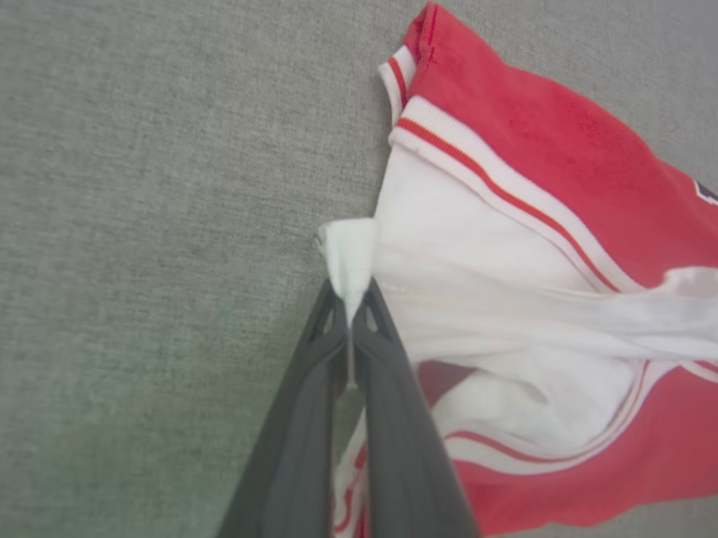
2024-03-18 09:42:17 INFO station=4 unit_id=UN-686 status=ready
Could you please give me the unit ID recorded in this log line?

UN-686

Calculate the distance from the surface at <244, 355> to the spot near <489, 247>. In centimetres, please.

Approximately 9.7 cm.

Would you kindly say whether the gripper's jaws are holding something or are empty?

Holding a pinch of fabric

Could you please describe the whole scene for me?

A dark two-fingered gripper is pinching part of a red and white piece of fabric, which looks like a garment with striped trim. The fabric lies bunched up on a plain grey, textile-like surface, with a white fold stretching away from the gripper's tips.

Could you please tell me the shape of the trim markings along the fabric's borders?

Long, narrow stripes

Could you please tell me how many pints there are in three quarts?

Six pints

